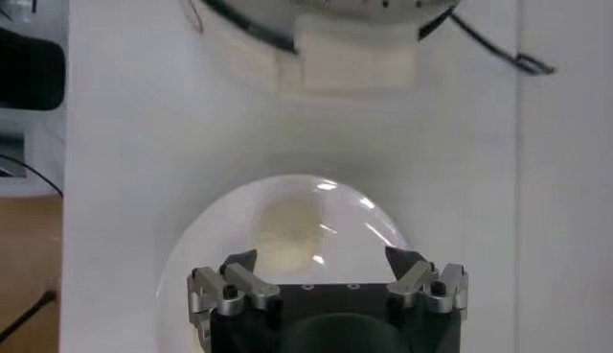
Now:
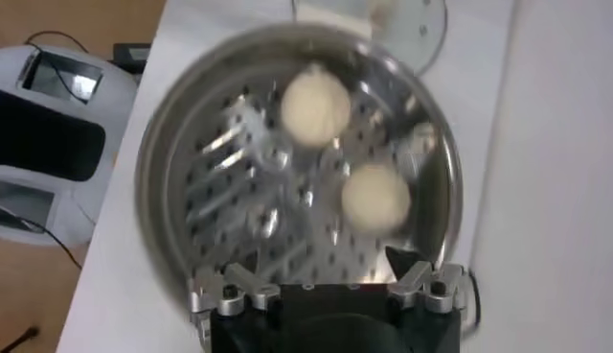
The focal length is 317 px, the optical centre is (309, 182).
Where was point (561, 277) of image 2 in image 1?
out of view
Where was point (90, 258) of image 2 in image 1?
[73, 97]
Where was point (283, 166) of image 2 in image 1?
out of view
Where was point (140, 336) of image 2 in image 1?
[160, 180]
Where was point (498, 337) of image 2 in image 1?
[562, 124]
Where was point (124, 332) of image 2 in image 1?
[140, 178]
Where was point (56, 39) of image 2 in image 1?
out of view
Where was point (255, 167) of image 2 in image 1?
out of view
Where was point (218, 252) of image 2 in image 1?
out of view
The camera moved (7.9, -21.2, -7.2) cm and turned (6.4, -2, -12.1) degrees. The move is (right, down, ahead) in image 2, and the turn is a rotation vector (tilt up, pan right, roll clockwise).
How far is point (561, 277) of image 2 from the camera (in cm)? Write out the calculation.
Same point in image 1: out of view, so can't triangulate
Depth ≈ 54.5 cm
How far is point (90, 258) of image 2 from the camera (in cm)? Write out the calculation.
Same point in image 1: (73, 97)
Lens distortion: small
Without the rotation = (73, 97) rotated by (-6.4, 2, 12.1) degrees = (115, 92)
Parallax in y = 92 - 258 = -166 px
Pixels from centre = 92 - 182 = -90 px
Depth = (focal length * move down - pixels from centre * move ahead) / parallax = (317 * (-21.2) - (-90) * (-7.2)) / (-166) = (-6720.4 - 648) / (-166) = -7368.4 / (-166) = 44.4 cm
